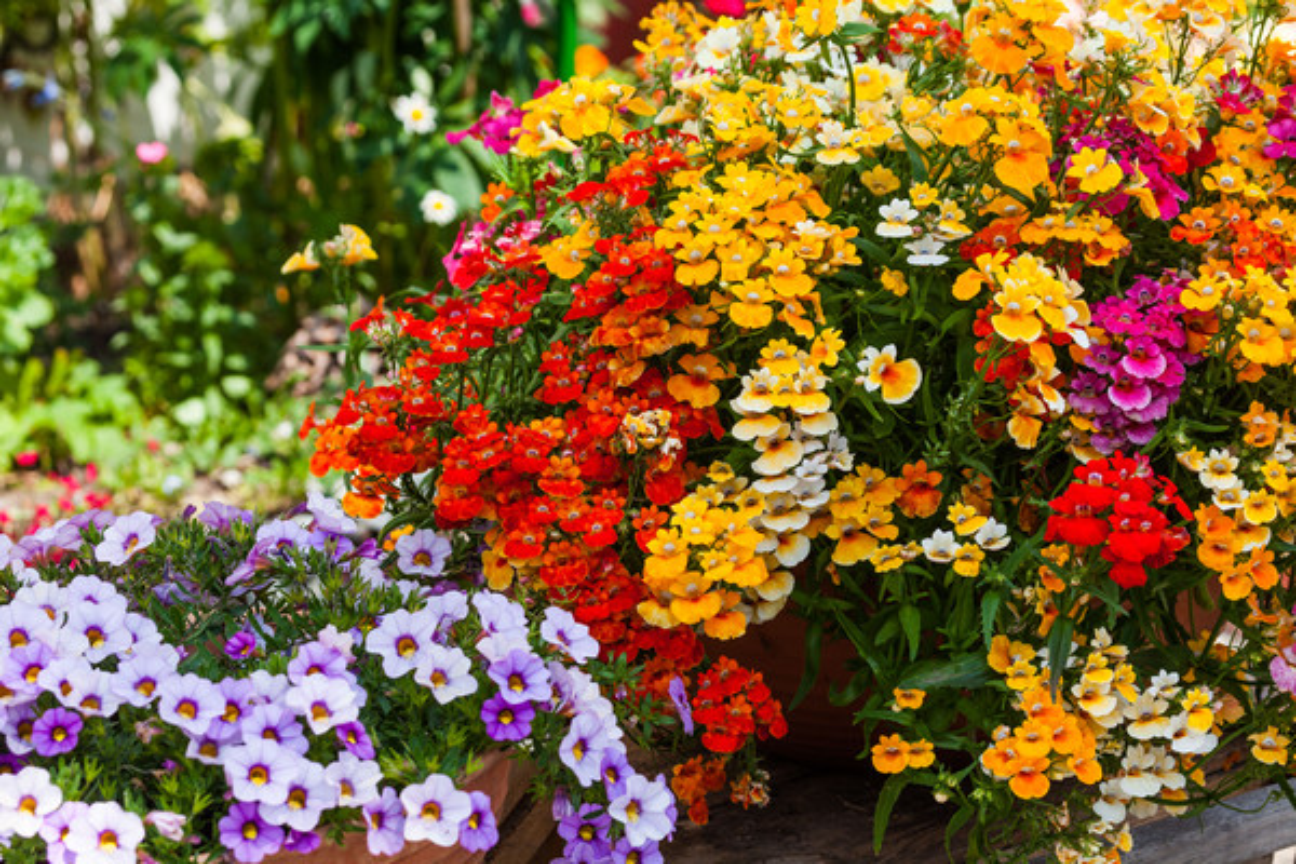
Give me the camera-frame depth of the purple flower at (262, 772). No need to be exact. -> 75 cm
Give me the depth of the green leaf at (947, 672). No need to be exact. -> 87 cm
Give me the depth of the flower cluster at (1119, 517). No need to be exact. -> 82 cm
